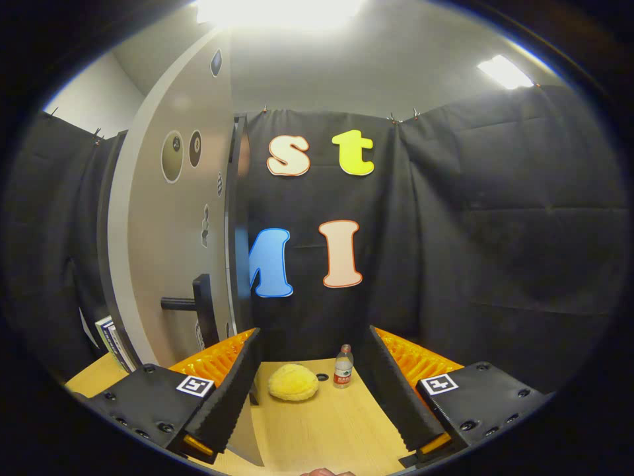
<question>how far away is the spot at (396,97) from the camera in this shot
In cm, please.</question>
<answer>Around 105.2 cm.</answer>
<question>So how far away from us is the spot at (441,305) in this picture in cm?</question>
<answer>Around 78.2 cm.</answer>
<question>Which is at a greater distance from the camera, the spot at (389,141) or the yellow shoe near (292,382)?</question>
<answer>The spot at (389,141).</answer>
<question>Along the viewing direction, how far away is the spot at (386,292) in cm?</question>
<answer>Around 91.4 cm.</answer>
